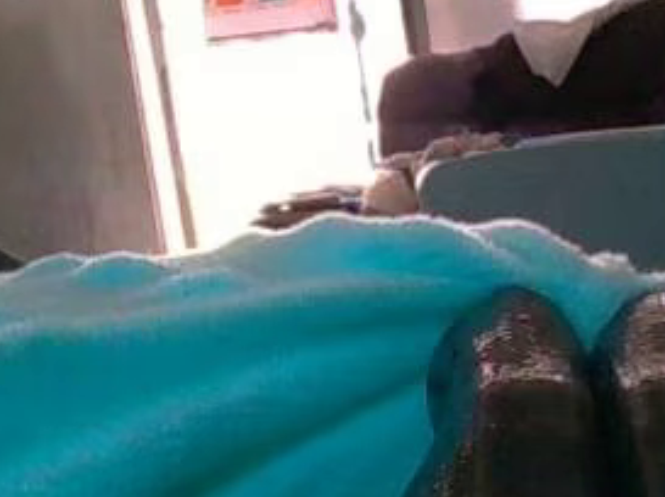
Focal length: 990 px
### How far back from the lens is the spot at (617, 271) (mm)? Just the number.
109

### Which is closer to where the photo was taken from, the spot at (115, 342) or the spot at (559, 403)?
spot at (559, 403)

### How far is the spot at (490, 437) to the spot at (617, 271) (mm)? Just the number.
47

### What's the range from the camera to the spot at (437, 286) (mm)? Just the number.
108

### Work out which of the spot at (490, 437) and the spot at (420, 417) is closer to the camera.
spot at (490, 437)

### What is the distance between the spot at (559, 403) and the spot at (437, 286), measured point to point (mm)? Just the number.
38

### Say the depth of the spot at (276, 388). (in mm) Just the number.
105

### Determine the distance from the spot at (276, 388) to the spot at (115, 342). (in mm) Just the number.
18

